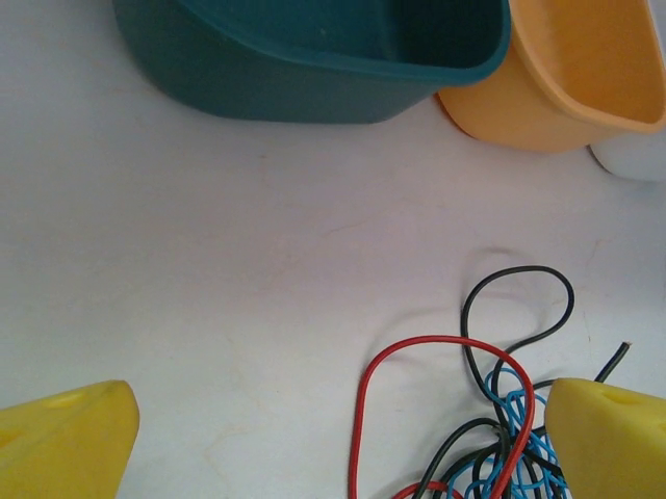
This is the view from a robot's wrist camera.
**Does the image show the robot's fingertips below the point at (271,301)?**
Yes.

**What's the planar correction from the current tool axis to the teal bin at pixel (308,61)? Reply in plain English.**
To line the gripper up with the teal bin at pixel (308,61) in its own frame, it should move 0.9 cm to the left and 7.0 cm up.

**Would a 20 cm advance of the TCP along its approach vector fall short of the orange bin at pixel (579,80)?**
Yes

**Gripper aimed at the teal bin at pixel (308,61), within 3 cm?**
No

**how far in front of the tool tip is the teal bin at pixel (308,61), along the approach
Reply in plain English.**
Estimated 6.1 cm.

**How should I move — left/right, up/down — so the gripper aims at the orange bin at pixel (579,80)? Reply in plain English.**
Jog 18.0 cm to the right and 5.4 cm up.

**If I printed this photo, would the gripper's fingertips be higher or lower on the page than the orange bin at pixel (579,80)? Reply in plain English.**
In the photo, the gripper's fingertips appear lower than the orange bin at pixel (579,80).

